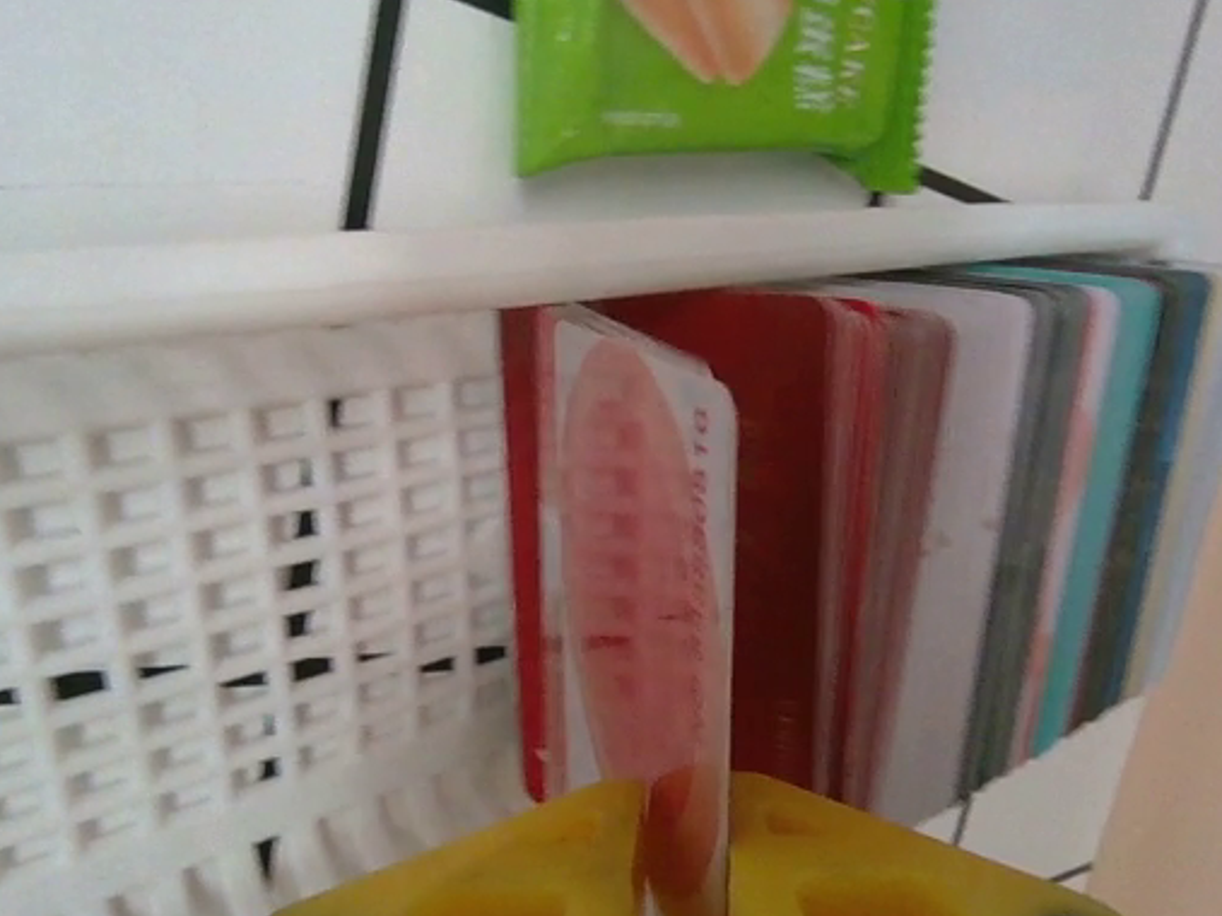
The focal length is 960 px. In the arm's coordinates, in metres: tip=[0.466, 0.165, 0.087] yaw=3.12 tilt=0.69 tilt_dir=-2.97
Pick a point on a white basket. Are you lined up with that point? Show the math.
White basket: at (177, 514)
Spot straight below the gripper: (393, 595)
Offset right in the picture ≈ -0.027 m
Offset up in the picture ≈ 0.020 m
Picture right, in the arm's axes = (cos(yaw), sin(yaw)) = (cos(3.12), sin(3.12)) = (-1.000, 0.022)
Picture up, in the arm's axes = (-sin(yaw), cos(yaw)) = (-0.022, -1.000)
Move = offset right × picture right + offset up × picture up = -0.027 × (-1.000, 0.022) + 0.020 × (-0.022, -1.000) = (0.027, -0.021) m
New position = tip + move = (0.466, 0.165) + (0.027, -0.021) = (0.493, 0.144) m
Distance to move = √(0.027² + (-0.021)²) = 0.034 m
Lined up (within 0.02 m)? 0.034 ≥ 0.02, so no
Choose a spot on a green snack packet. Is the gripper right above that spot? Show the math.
Green snack packet: at (719, 20)
Spot straight below the gripper: (393, 595)
Offset right in the picture ≈ 0.053 m
Offset up in the picture ≈ 0.080 m
Picture right, in the arm's axes = (cos(yaw), sin(yaw)) = (cos(3.12), sin(3.12)) = (-1.000, 0.022)
Picture up, in the arm's axes = (-sin(yaw), cos(yaw)) = (-0.022, -1.000)
Move = offset right × picture right + offset up × picture up = 0.053 × (-1.000, 0.022) + 0.080 × (-0.022, -1.000) = (-0.055, -0.079) m
New position = tip + move = (0.466, 0.165) + (-0.055, -0.079) = (0.411, 0.086) m
Distance to move = √((-0.055)² + (-0.079)²) = 0.096 m
Lined up (within 0.02 m)? 0.096 ≥ 0.02, so no
